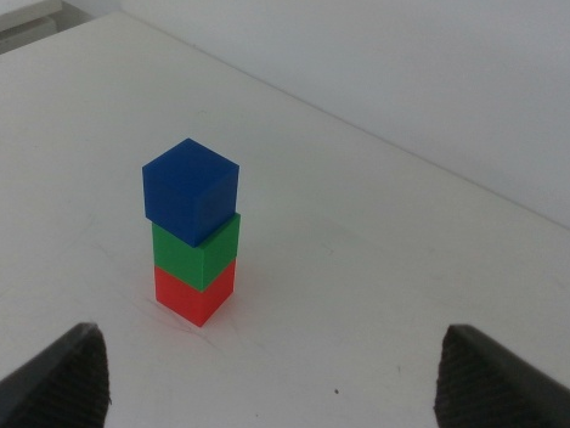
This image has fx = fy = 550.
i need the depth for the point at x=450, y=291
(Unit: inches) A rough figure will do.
22in from the camera.

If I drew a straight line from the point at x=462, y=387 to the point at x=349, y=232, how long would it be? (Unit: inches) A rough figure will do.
Looks like 19in.

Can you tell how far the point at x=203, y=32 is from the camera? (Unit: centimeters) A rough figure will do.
That's 81cm.

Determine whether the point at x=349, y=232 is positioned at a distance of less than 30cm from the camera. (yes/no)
No

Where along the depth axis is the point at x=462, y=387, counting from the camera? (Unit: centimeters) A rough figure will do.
Around 11cm.

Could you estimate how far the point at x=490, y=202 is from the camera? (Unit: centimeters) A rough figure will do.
Its depth is about 65cm.

